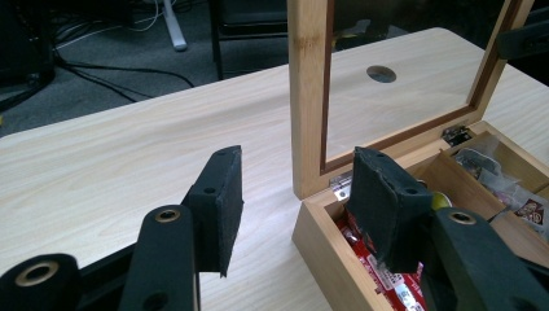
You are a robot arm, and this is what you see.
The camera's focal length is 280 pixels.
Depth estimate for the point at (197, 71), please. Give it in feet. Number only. 4.8
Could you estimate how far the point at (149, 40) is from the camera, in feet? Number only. 5.3
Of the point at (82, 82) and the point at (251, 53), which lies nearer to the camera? point at (82, 82)
